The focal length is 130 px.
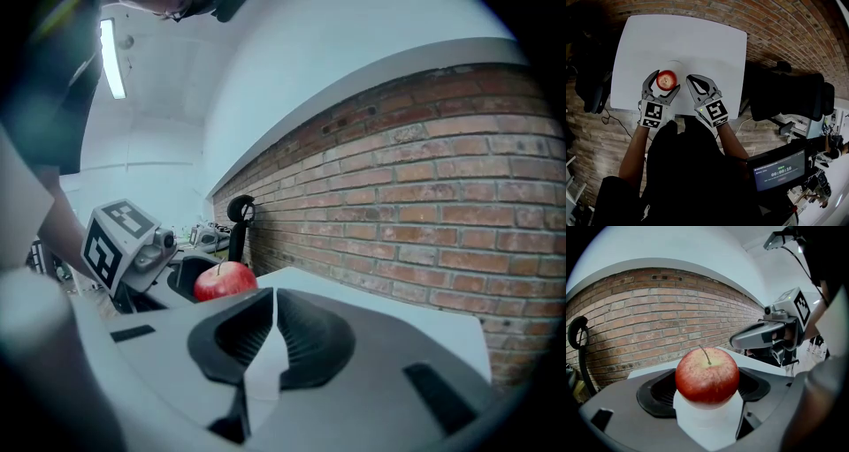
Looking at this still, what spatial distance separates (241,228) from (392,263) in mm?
669

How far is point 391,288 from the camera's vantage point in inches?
12.97

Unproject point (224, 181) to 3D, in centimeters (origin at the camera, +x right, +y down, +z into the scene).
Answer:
(-57.5, -47.2, 134.2)

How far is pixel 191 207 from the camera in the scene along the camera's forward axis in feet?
6.824

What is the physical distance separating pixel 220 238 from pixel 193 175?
1710mm

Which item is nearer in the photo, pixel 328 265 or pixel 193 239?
pixel 328 265

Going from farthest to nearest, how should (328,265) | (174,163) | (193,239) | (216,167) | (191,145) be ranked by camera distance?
(191,145) > (174,163) > (216,167) > (193,239) > (328,265)

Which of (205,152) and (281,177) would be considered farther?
(205,152)

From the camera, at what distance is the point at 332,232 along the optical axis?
1.646ft

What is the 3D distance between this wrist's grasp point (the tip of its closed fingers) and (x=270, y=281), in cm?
49.9

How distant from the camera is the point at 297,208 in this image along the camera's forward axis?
2.104ft

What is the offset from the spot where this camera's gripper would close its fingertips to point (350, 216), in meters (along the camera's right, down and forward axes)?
(0.259, -0.084, 0.331)

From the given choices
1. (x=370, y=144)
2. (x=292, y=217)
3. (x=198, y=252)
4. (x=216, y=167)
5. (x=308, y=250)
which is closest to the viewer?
(x=198, y=252)

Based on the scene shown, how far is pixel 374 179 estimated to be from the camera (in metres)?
0.357

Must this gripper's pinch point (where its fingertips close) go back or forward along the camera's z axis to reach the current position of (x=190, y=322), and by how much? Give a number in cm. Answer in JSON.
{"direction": "back", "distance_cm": 5.6}

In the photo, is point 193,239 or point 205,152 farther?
point 205,152

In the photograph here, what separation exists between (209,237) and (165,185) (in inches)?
66.48

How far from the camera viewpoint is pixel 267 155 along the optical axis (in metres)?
0.796

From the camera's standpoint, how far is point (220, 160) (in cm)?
117.1

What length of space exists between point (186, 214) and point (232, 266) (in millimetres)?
2417

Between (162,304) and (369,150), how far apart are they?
57.4 cm

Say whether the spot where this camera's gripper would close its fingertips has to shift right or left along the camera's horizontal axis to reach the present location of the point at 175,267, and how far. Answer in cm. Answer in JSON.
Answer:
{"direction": "left", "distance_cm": 13.5}

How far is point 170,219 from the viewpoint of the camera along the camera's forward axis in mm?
1859

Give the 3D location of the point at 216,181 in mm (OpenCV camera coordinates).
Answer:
(-680, -480, 1345)

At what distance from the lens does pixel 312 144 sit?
524 millimetres

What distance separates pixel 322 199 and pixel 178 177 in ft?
8.077

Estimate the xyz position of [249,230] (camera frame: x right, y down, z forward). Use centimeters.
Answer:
(-24.0, 4.5, 109.0)
